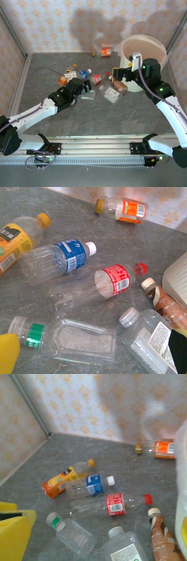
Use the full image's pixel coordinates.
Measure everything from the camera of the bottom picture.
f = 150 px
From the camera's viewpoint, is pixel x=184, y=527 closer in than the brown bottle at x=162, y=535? yes
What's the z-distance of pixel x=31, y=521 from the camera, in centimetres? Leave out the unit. 25.5
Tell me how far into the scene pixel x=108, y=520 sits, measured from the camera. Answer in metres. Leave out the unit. 0.453
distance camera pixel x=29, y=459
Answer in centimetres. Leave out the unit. 77.6
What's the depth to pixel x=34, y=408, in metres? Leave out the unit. 0.824
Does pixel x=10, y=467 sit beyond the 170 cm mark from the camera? no
